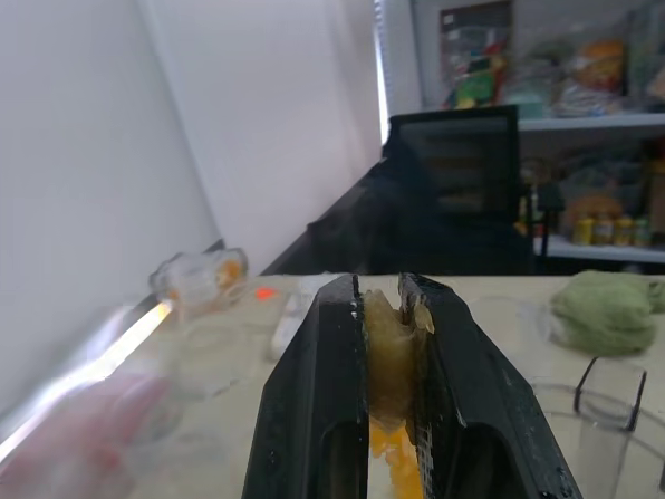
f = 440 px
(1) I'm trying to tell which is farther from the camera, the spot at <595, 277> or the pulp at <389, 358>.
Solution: spot at <595, 277>
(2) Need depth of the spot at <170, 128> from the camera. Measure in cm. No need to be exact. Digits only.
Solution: 93
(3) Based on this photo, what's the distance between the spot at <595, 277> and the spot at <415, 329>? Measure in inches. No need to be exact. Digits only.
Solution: 25
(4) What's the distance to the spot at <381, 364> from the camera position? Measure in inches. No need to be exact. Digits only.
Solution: 3
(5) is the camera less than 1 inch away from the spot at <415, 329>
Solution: no
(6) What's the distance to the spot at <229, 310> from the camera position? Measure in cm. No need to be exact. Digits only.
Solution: 71
